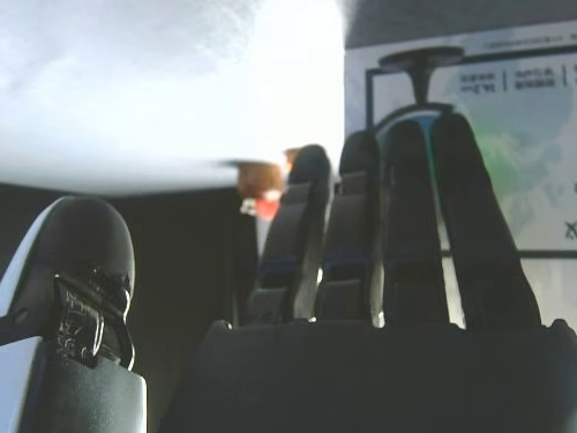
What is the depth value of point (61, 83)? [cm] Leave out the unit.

25.8

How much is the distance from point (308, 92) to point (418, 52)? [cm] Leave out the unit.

8.6

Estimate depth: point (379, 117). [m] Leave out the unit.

0.194

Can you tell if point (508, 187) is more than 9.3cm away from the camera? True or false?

true

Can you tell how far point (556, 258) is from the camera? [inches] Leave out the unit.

6.4

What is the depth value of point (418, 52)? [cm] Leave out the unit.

18.9

